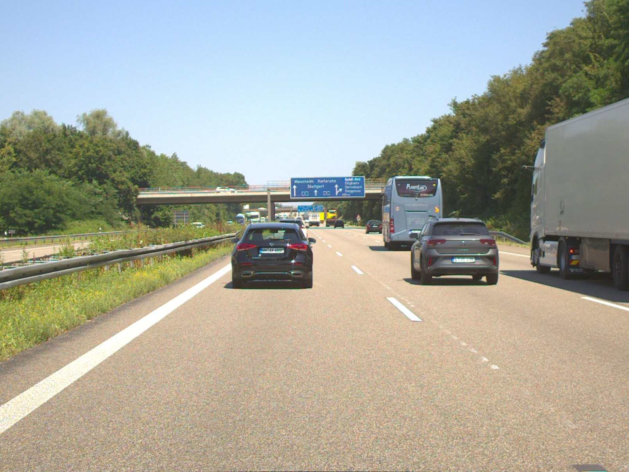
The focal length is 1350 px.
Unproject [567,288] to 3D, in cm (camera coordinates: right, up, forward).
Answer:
(554, -115, 2952)

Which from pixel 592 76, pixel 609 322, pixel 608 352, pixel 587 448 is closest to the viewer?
pixel 587 448

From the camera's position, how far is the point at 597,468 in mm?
8303

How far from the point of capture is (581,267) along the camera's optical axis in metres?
33.4

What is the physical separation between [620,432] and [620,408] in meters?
1.07

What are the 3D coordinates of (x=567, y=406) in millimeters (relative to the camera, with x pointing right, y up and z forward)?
(2073, -1385, 11028)

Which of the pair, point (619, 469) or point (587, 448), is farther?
point (587, 448)

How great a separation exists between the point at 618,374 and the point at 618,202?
16.5 meters

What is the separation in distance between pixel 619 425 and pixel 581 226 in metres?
23.3

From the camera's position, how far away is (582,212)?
33.2m

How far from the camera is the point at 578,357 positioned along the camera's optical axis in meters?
15.0

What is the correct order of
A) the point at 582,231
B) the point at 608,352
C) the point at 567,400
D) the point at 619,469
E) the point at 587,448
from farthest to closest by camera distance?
1. the point at 582,231
2. the point at 608,352
3. the point at 567,400
4. the point at 587,448
5. the point at 619,469

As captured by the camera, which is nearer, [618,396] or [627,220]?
[618,396]

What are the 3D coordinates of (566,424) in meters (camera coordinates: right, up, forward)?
(1.88, -1.40, 10.09)

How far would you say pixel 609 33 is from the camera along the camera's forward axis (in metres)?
79.0

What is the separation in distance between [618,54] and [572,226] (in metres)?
47.7

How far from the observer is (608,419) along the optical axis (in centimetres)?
1034

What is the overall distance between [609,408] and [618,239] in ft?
63.7

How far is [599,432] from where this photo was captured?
982 centimetres

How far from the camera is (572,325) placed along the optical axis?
63.4 feet

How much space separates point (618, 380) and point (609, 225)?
17684 millimetres

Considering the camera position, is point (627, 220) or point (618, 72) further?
point (618, 72)

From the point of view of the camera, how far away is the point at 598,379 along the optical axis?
42.7ft
